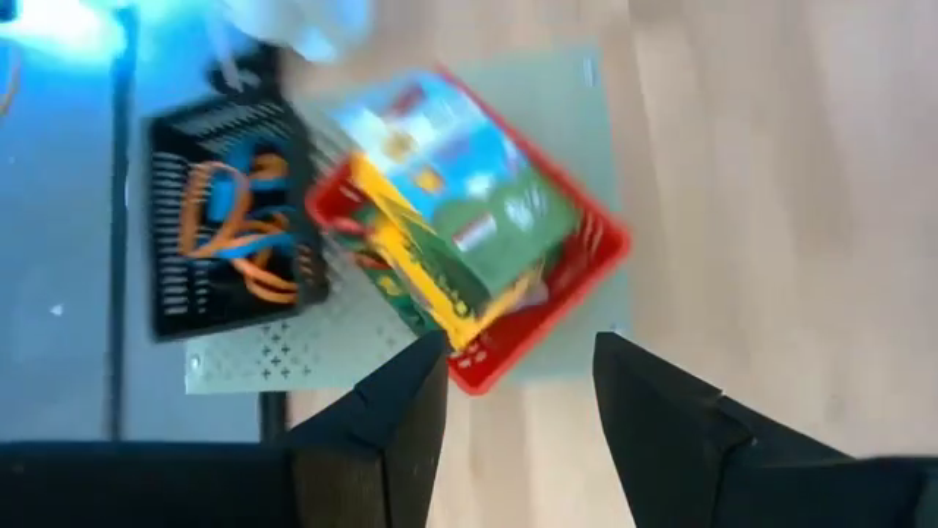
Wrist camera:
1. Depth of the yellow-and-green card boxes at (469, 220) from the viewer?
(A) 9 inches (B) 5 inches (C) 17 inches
A
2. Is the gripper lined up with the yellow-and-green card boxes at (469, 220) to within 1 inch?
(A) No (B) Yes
B
